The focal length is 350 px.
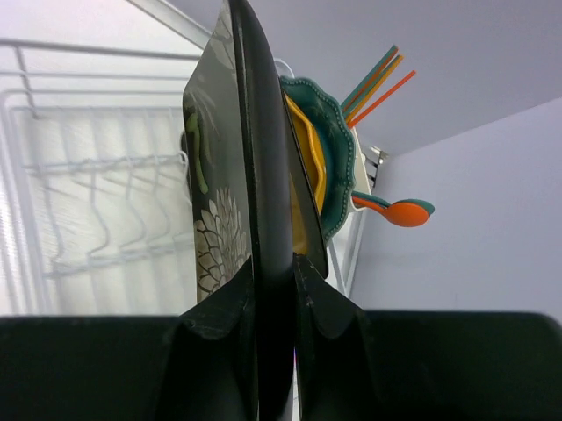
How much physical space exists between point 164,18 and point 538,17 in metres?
0.44

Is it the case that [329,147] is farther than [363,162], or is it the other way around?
[363,162]

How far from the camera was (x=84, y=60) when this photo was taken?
1.319 feet

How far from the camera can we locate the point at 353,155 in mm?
315

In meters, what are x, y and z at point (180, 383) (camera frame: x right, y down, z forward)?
(-0.012, 0.022, 0.043)

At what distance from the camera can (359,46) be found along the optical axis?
453mm

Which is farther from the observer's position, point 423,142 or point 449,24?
point 423,142

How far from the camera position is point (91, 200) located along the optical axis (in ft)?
1.26

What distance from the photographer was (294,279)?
11.2cm

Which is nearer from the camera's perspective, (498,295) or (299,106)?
(299,106)

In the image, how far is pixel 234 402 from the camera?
0.222 feet

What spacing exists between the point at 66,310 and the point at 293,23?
17.07 inches

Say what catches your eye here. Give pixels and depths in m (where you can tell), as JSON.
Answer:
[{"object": "teal scalloped plate", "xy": [341, 145], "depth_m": 0.326}, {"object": "black floral square plate", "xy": [230, 175]}, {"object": "amber-centred plate", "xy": [305, 149]}]

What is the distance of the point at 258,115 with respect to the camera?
11.6 cm

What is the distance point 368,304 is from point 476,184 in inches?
9.59

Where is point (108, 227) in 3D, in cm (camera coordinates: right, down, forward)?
(-19.1, 2.1, 38.7)

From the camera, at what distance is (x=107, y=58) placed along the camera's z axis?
416mm

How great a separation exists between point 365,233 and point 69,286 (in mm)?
469
